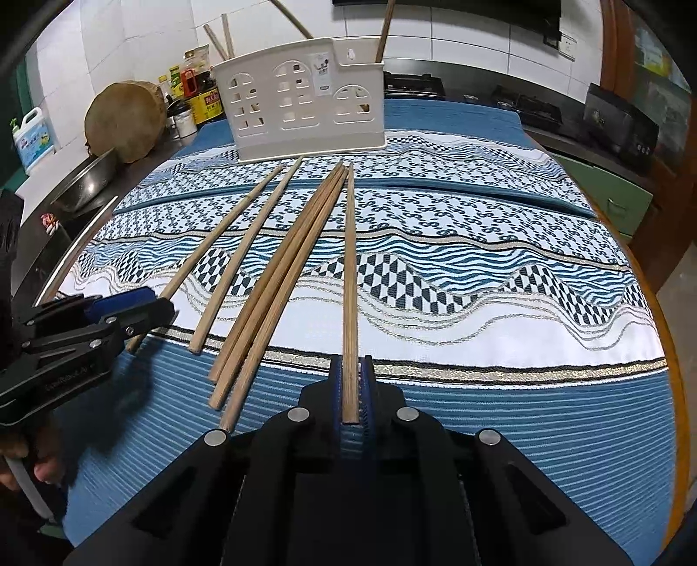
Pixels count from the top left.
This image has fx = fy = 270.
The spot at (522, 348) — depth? 0.125 meters
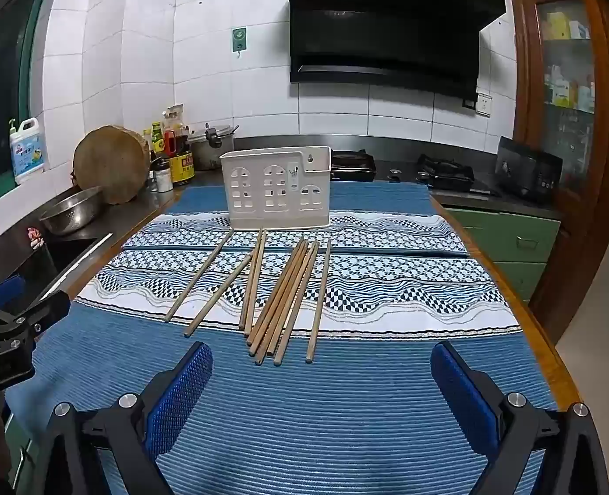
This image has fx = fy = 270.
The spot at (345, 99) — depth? 1.136 meters
